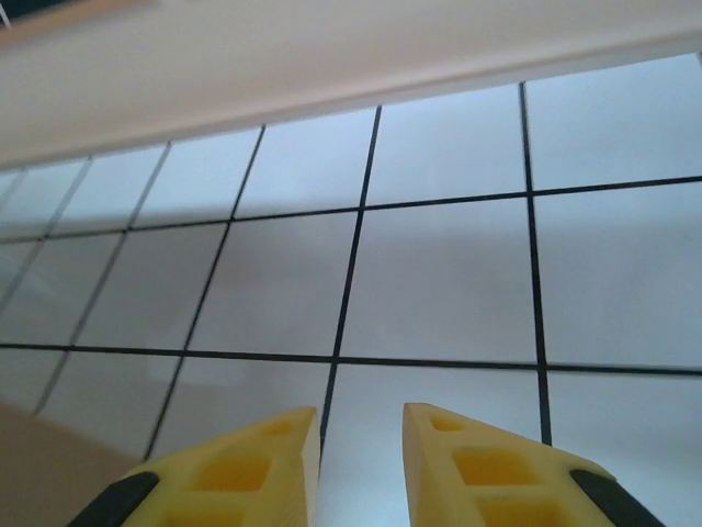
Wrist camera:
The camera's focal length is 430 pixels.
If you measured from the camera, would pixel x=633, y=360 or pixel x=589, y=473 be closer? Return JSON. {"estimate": "pixel x=589, y=473"}
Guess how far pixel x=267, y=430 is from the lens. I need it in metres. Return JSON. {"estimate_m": 0.078}
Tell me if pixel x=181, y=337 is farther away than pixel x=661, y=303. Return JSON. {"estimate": true}
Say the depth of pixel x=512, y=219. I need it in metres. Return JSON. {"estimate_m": 0.236}
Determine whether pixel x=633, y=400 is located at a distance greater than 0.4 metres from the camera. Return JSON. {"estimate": false}
